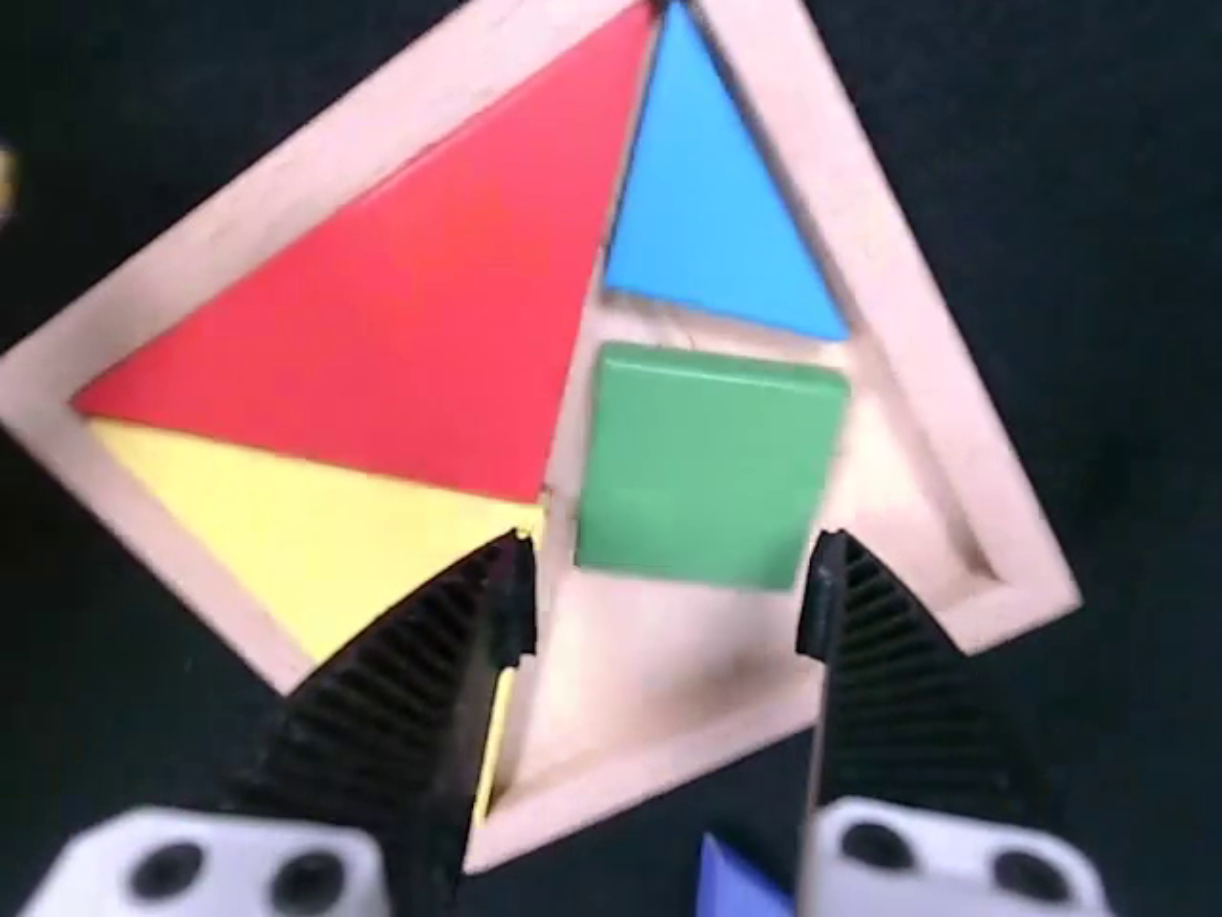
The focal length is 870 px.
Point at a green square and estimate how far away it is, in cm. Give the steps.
Location: (709, 461)
Edge pixels: (587, 454), (826, 482)
Size in the image = sqrt((826 - 587)**2 + (482 - 454)**2) = 241 px
True size ~ 3.9 cm
Distance = focal length * true size / size in the image = 870 * 3.9 / 241 = 14.1 cm
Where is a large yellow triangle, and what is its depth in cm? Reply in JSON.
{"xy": [308, 537], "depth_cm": 14.5}
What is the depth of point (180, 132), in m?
0.123
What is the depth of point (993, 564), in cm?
14.7
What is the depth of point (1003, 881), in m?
0.074
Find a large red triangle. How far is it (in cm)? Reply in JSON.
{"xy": [392, 344], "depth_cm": 13.2}
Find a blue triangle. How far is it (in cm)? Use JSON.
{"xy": [716, 211], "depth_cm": 12.5}
